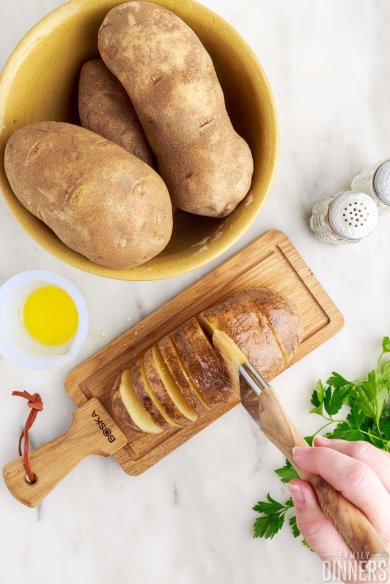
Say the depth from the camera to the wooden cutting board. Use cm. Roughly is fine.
54 centimetres
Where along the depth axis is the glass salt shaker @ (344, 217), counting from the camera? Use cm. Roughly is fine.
51 centimetres
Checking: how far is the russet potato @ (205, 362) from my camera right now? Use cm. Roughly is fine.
49 centimetres
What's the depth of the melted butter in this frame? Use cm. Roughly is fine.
54 centimetres
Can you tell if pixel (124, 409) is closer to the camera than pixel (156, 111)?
No
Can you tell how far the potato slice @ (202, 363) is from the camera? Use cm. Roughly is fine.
49 centimetres
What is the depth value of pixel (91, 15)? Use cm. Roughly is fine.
44 centimetres
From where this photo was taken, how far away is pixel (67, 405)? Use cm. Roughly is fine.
55 centimetres
